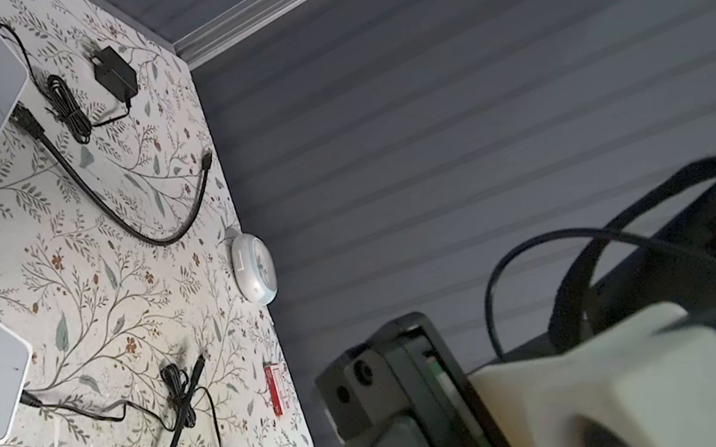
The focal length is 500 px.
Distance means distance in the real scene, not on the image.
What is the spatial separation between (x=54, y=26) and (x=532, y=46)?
0.642 meters

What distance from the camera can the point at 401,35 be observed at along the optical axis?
2.787 ft

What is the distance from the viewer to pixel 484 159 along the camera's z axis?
0.840m

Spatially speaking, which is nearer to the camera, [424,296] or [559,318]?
[559,318]

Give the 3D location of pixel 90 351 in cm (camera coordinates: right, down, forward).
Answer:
(-22.1, 10.0, 37.5)

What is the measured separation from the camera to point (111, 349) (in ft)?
1.324

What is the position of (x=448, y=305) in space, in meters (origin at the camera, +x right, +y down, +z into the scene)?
(0.128, 0.123, 0.848)

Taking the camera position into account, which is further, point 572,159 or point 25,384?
point 572,159

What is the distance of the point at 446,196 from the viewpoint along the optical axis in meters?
0.845

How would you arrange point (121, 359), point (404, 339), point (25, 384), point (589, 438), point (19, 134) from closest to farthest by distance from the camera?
1. point (589, 438)
2. point (404, 339)
3. point (25, 384)
4. point (19, 134)
5. point (121, 359)

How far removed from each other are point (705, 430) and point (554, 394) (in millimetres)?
21

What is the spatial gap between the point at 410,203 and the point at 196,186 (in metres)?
0.336

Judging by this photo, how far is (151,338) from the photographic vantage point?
47.3 cm

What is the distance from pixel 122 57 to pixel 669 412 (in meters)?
0.612

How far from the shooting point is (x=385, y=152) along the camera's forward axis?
856mm

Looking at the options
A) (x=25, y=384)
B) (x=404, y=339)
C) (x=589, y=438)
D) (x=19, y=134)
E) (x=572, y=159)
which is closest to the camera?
(x=589, y=438)

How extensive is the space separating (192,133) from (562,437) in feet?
2.428

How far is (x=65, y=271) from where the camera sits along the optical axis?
0.376 metres

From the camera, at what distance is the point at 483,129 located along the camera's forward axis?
2.752 feet

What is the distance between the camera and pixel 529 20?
83.0cm

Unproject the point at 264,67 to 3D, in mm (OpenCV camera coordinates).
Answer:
(-165, -247, 879)

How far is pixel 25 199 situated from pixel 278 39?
59.4 centimetres

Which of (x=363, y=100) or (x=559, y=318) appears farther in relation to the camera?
(x=363, y=100)
